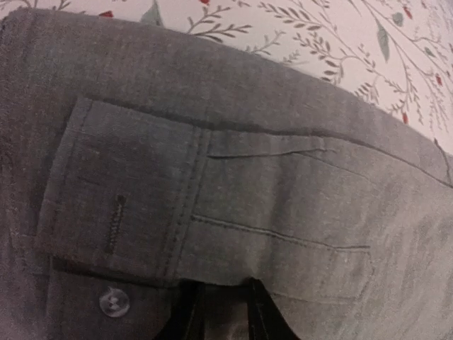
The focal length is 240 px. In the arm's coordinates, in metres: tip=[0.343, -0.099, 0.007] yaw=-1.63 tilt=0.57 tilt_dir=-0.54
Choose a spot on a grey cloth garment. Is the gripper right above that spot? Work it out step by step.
Grey cloth garment: at (168, 157)
Where the gripper would land: (225, 289)
Gap right in the picture ≈ -0.022 m
Gap up in the picture ≈ 0.055 m
Picture right, in the arm's axes = (cos(yaw), sin(yaw)) = (cos(-1.63), sin(-1.63)) = (-0.059, -0.998)
Picture up, in the arm's axes = (-sin(yaw), cos(yaw)) = (0.998, -0.059)
Move = gap right * picture right + gap up * picture up = -0.022 * (-0.059, -0.998) + 0.055 * (0.998, -0.059) = (0.056, 0.019) m
New position = tip + move = (0.343, -0.099) + (0.056, 0.019) = (0.399, -0.080) m
Distance to move = sqrt(0.056^2 + 0.019^2) = 0.059 m
Lined up (within 0.02 m)? 0.059 >= 0.02, so no
